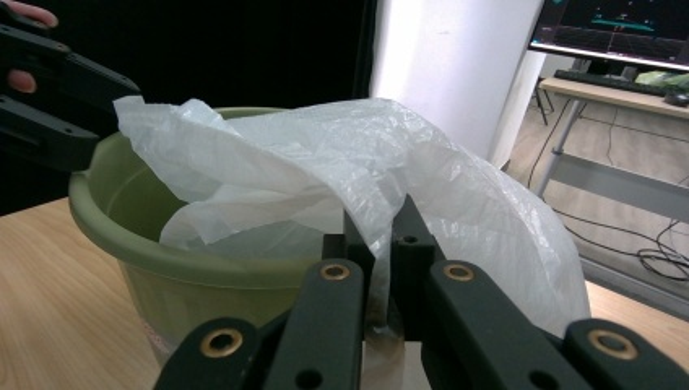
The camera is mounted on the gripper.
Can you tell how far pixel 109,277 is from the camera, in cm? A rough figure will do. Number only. 38
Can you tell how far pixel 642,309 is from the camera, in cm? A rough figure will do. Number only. 44
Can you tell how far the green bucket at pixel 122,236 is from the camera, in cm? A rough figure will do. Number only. 15
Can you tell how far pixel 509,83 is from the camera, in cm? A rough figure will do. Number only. 160
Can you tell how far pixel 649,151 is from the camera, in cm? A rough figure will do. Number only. 309
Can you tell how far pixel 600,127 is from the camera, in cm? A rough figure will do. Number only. 365
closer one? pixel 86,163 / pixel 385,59 pixel 86,163
